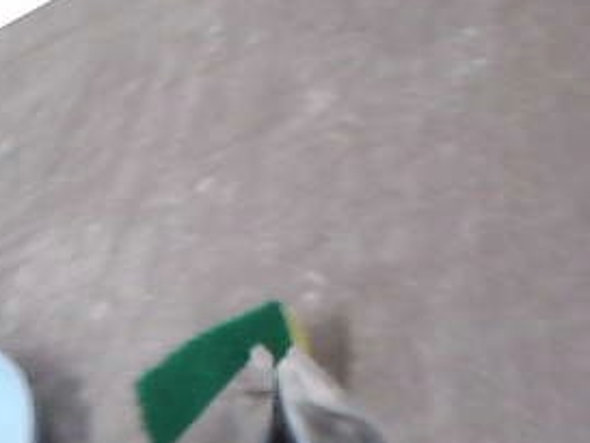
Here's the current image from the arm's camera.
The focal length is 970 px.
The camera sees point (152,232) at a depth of 51.0 centimetres.
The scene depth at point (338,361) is 37.4 centimetres.
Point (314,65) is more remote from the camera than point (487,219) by 15.2 centimetres.
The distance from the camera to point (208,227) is 48.3 centimetres.
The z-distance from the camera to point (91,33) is 75.7 centimetres.
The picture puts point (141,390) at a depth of 36.8 centimetres.
